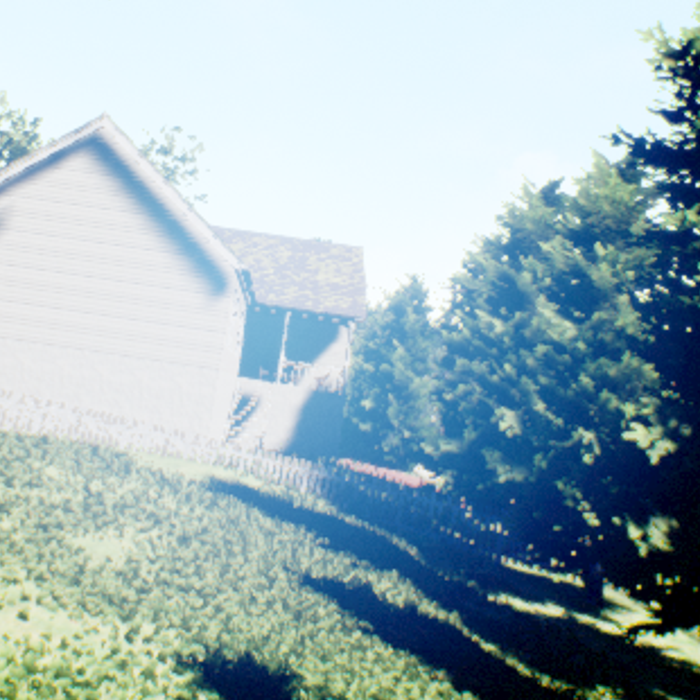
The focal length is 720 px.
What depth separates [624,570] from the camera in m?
12.6

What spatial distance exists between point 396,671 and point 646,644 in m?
8.34

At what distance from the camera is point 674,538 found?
11.7m

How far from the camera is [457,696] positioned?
29.8ft

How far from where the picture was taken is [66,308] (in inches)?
896

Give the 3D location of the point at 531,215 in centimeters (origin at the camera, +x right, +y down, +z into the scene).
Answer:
(555, -431, 2272)

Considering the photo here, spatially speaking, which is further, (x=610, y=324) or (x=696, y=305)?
(x=610, y=324)

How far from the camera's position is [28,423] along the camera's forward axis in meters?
20.9

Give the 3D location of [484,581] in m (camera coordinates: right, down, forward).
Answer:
(2.85, 4.93, 17.62)

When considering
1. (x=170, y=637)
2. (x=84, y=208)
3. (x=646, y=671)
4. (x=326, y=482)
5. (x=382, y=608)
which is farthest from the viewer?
(x=84, y=208)

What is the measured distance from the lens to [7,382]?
22.5m

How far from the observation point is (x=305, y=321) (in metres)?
36.1

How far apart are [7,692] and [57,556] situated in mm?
3758

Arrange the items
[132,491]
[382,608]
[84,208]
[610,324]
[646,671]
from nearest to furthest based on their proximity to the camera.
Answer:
1. [382,608]
2. [646,671]
3. [132,491]
4. [610,324]
5. [84,208]

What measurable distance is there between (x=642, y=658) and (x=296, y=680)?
29.1 ft

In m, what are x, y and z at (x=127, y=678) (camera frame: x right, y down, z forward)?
(-1.96, 2.76, 6.66)

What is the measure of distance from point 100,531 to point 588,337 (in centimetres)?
1203

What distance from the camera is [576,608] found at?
17479 millimetres

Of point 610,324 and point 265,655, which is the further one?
point 610,324

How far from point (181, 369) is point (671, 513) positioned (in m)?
15.1

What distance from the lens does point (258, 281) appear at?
34.6 meters

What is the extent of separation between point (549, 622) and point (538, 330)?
9087 mm

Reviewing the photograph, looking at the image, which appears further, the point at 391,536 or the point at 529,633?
the point at 391,536
